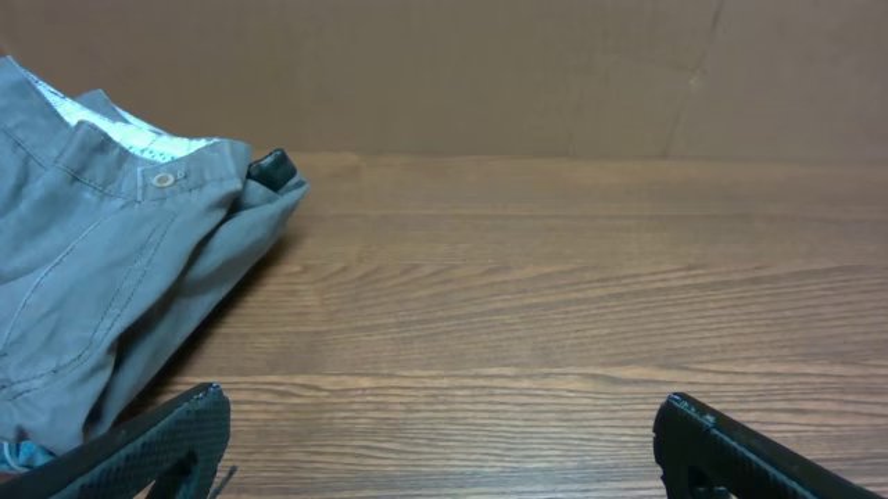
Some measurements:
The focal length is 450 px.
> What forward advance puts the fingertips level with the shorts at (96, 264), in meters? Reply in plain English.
The gripper's remaining advance to be level with the shorts at (96, 264) is 0.138 meters.
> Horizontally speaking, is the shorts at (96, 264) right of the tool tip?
no
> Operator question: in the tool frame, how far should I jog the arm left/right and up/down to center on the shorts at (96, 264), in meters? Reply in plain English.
To line the gripper up with the shorts at (96, 264) in its own frame, it should move 0.184 meters left and 0.038 meters down.
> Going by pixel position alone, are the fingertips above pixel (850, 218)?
No.
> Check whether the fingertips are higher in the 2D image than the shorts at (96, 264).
No.
